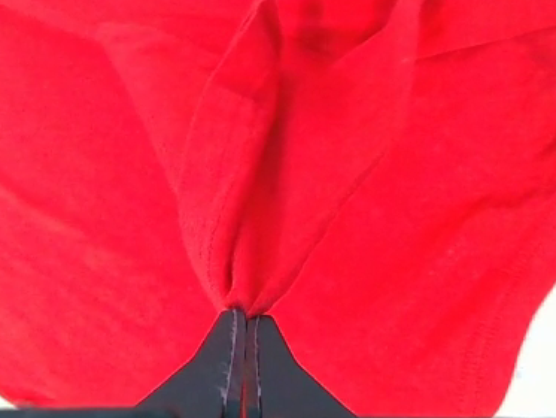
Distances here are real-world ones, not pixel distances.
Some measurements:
**Quick check: how far is the spot at pixel (54, 138) from the spot at pixel (151, 281)?**
approx. 10.8 cm

**Distance of the spot at pixel (5, 66) from the lens?**
approx. 36.8 cm

**Tell which is farther away: the spot at pixel (430, 29) or the spot at pixel (103, 344).**
the spot at pixel (103, 344)

**Of the two, the spot at pixel (46, 353) and the spot at pixel (516, 153), which is closest to the camera?**
the spot at pixel (516, 153)

**How far off is the spot at pixel (151, 281) from whoever took this picture?**
approx. 34.9 cm

**From where this photo was taken, how far away is the spot at pixel (54, 138)?**
approx. 36.1 cm

